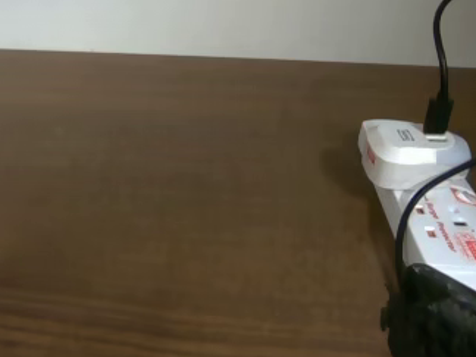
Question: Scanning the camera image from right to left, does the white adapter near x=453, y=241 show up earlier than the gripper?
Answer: Yes.

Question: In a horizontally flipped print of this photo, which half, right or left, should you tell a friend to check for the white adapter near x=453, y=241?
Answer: Left.

